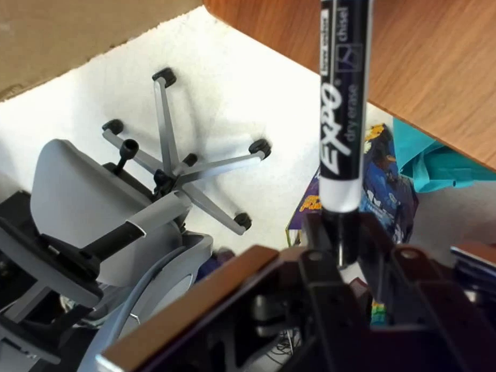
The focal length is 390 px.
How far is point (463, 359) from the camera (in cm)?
7.5
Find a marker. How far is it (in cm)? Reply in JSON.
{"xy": [338, 74], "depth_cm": 13.4}
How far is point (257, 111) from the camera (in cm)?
127.5
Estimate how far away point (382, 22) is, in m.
0.24
